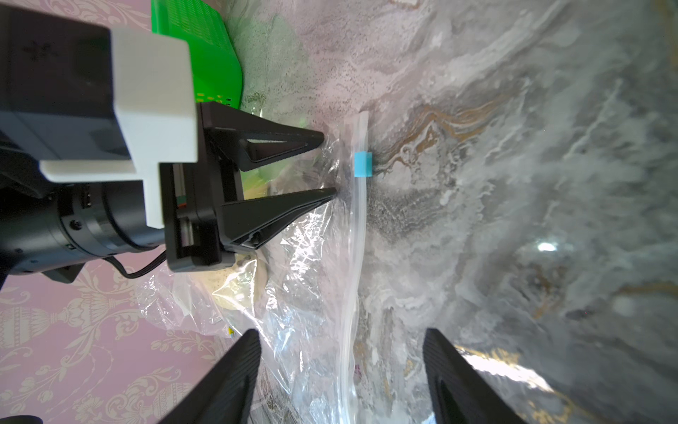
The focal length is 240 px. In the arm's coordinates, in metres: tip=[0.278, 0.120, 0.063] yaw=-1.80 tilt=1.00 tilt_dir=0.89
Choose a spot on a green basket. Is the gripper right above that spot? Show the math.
Green basket: at (187, 19)
Where the gripper would land: (423, 305)
Offset right in the picture ≈ -0.305 m
Offset up in the picture ≈ 0.255 m
Picture right, in the arm's axes = (cos(yaw), sin(yaw)) = (cos(-1.80), sin(-1.80)) = (-0.227, -0.974)
Picture up, in the arm's axes = (-sin(yaw), cos(yaw)) = (0.974, -0.227)
Move = offset right × picture right + offset up × picture up = -0.305 × (-0.227, -0.974) + 0.255 × (0.974, -0.227) = (0.318, 0.239) m
New position = tip + move = (0.278, 0.120) + (0.318, 0.239) = (0.596, 0.359) m
Distance to move = √(0.318² + 0.239²) = 0.398 m
Lined up (within 0.02 m)? 0.398 ≥ 0.02, so no
